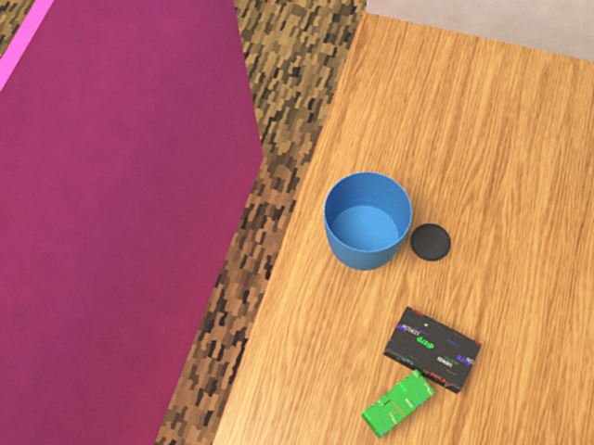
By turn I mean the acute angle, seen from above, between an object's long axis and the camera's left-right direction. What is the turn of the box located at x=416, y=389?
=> 37 deg
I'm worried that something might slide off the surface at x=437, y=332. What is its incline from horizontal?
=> 0 deg
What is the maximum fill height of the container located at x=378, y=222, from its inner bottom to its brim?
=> 10.5 centimeters
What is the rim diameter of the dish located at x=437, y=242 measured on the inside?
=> 6.3 centimeters
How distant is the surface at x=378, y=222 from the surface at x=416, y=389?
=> 28.1 centimeters
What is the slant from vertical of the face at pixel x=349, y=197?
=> 6 deg
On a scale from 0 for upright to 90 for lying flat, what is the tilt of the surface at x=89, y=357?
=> 0 deg
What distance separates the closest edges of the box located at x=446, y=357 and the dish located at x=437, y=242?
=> 8.7 centimeters
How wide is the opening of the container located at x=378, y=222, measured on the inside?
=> 12.7 centimeters
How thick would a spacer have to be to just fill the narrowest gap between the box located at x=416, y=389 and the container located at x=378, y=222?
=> 16.7 centimeters
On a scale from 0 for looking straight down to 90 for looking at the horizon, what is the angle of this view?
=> 23 deg
